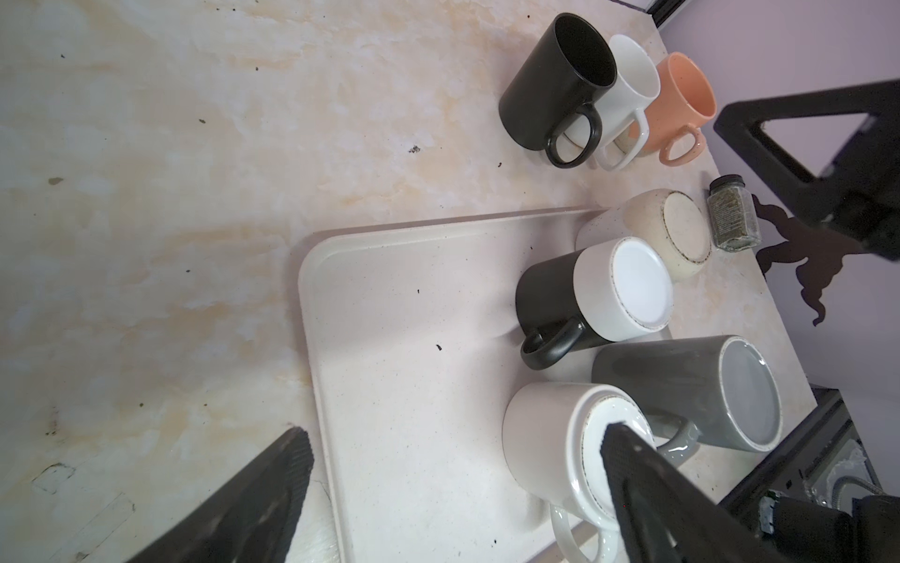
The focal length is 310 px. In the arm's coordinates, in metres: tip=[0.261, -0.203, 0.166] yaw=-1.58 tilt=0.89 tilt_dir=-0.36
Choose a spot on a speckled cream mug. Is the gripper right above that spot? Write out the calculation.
Speckled cream mug: pixel (681, 228)
Where the gripper would land: (369, 416)
Error right in the image: about 0.250 m
Error up in the image: about 0.143 m
Image right, in the arm's axes = (cos(yaw), sin(yaw)) = (cos(-1.58), sin(-1.58)) = (-0.009, -1.000)
Image up, in the arm's axes = (-sin(yaw), cos(yaw)) = (1.000, -0.009)
Move = error right * image right + error up * image up = 0.250 * (-0.009, -1.000) + 0.143 * (1.000, -0.009) = (0.141, -0.251) m
Goal = tip + move = (0.261, -0.203) + (0.141, -0.251) = (0.402, -0.454) m
Distance to move = sqrt(0.141^2 + (-0.251)^2) = 0.288 m
Lined up (within 0.02 m)? 0.288 >= 0.02, so no
